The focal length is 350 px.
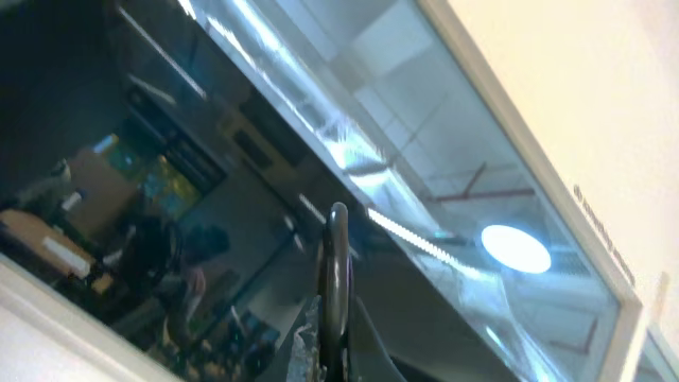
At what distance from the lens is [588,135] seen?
0.877 metres

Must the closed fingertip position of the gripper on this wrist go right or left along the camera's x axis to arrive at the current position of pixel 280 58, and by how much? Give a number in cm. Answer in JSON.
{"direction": "left", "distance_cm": 17.2}

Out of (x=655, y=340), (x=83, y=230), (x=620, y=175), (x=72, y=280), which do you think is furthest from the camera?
(x=655, y=340)

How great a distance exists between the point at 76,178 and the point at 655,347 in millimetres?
1854

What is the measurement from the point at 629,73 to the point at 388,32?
724 mm

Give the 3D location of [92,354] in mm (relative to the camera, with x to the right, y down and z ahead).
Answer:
(-361, 238, 498)

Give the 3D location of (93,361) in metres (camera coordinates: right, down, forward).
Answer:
(-0.359, 0.247, 0.497)

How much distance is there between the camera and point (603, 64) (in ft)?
2.881

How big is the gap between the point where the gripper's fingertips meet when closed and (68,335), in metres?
0.581

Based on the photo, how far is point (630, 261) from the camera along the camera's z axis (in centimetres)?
106.5

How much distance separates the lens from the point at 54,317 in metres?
0.488

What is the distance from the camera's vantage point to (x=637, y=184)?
1.041 meters

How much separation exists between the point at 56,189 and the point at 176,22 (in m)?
0.494

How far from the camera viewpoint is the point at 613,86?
2.990ft

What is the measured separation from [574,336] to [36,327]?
54.16 inches

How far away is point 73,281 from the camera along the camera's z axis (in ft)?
2.249

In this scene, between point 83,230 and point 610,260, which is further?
point 610,260

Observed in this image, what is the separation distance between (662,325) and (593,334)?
0.294 metres

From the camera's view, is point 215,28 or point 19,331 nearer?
point 19,331

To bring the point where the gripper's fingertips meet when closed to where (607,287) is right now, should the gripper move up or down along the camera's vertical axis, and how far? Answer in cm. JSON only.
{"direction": "down", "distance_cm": 27.5}

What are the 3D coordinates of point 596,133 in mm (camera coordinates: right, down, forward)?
(674, -154, 896)

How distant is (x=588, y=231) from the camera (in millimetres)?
927

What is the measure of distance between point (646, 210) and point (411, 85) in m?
0.924

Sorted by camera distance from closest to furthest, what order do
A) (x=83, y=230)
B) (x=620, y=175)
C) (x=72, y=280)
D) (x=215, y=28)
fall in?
(x=72, y=280)
(x=83, y=230)
(x=215, y=28)
(x=620, y=175)

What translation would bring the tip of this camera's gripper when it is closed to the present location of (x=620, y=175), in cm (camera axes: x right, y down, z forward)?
(80.9, -8.0, 88.8)

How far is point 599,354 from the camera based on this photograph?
109.0 centimetres

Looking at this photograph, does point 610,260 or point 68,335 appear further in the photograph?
point 610,260
